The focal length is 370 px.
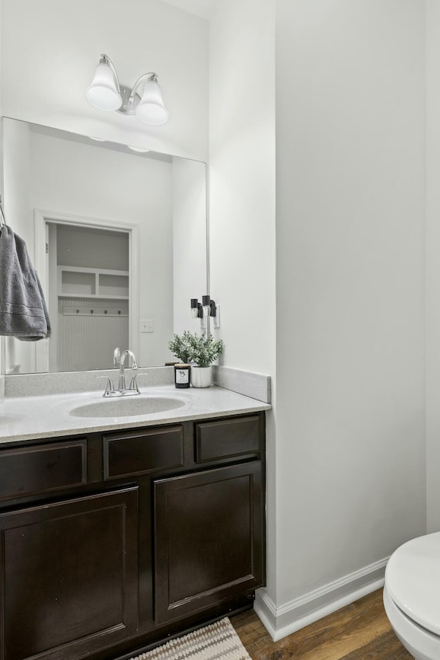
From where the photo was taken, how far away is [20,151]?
1.63 metres

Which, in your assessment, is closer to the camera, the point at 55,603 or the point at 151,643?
the point at 55,603

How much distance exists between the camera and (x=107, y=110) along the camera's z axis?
177 centimetres

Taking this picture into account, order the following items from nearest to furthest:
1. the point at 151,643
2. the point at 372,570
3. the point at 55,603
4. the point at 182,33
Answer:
the point at 55,603
the point at 151,643
the point at 372,570
the point at 182,33

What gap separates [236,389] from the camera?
5.53 ft

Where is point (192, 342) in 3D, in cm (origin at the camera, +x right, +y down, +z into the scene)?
(-14, 6, 184)

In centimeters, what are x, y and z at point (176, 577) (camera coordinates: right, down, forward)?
(-15, 87, 130)

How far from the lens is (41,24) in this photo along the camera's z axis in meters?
1.65

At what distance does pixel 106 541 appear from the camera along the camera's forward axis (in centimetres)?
119

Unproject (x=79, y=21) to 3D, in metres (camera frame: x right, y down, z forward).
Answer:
(-0.64, -1.41, 1.72)

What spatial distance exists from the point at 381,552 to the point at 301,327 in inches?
44.1

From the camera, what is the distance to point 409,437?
1.76 m

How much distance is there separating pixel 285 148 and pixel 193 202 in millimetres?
710

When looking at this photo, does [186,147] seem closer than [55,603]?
No

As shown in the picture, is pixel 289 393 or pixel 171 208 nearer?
pixel 289 393

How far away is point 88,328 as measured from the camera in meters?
1.77

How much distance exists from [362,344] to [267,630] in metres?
1.18

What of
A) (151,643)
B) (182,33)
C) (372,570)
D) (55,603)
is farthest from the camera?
(182,33)

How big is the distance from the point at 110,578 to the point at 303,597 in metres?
0.78

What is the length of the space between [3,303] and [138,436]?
65cm

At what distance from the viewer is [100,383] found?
176 centimetres

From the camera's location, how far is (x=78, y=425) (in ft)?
3.81

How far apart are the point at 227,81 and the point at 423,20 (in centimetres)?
98
